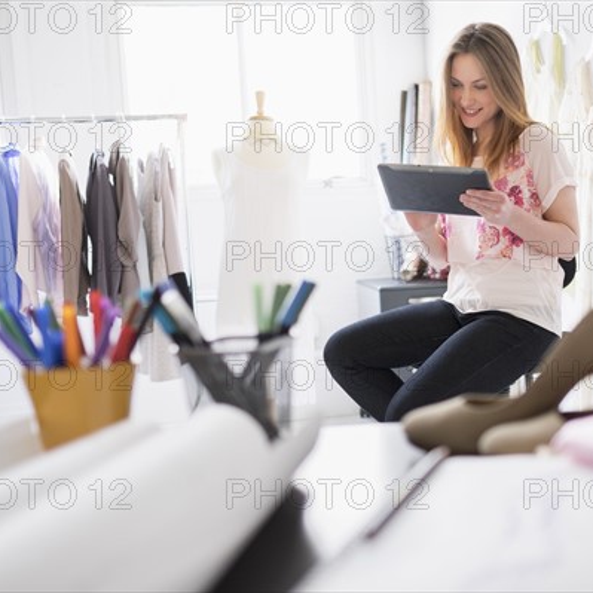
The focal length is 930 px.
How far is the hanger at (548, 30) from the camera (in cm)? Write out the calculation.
Edge pixels: (532, 33), (570, 38)
Actual size ≈ 13.0 cm
Size in pixels = √((570 - 532)² + (38 - 33)²) = 38 px
Distance from the camera = focal length · actual size / size in pixels = 930 · 13.0 / 38 = 318.2 cm
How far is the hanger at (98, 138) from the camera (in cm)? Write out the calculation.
Edge pixels: (98, 114), (98, 155)
Actual size ≈ 13.2 cm
Size in pixels = 155 - 114 = 41 px
Distance from the camera = focal length · actual size / size in pixels = 930 · 13.2 / 41 = 299.4 cm
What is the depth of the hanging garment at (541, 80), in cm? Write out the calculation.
Edge pixels: (553, 31), (553, 128)
Actual size ≈ 32.3 cm
Size in pixels = 128 - 31 = 97 px
Distance from the camera = focal length · actual size / size in pixels = 930 · 32.3 / 97 = 309.7 cm
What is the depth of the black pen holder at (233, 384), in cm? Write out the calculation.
Edge pixels: (177, 356), (291, 356)
Actual size ≈ 8.2 cm
Size in pixels = 291 - 177 = 114 px
Distance from the camera = focal length · actual size / size in pixels = 930 · 8.2 / 114 = 66.9 cm
